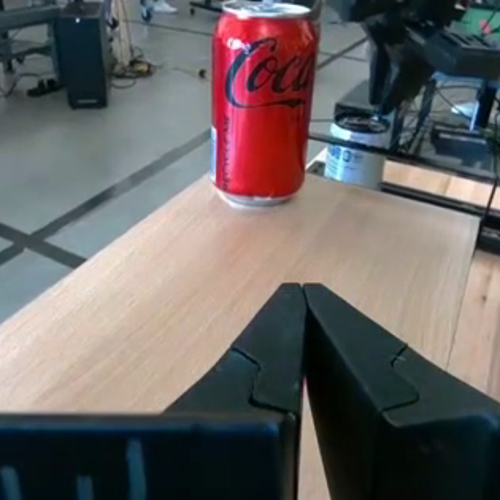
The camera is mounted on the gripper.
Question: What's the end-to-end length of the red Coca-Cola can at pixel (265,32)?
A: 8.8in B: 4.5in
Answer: B

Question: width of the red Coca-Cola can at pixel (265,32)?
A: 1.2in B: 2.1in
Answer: B

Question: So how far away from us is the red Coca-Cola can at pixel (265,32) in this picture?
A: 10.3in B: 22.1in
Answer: A

